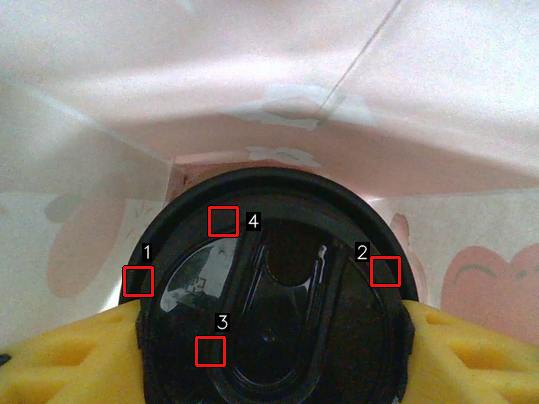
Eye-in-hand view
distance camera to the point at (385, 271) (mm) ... 82
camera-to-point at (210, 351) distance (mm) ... 79
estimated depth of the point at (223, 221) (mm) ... 81
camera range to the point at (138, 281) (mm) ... 92
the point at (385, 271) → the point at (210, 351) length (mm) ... 48
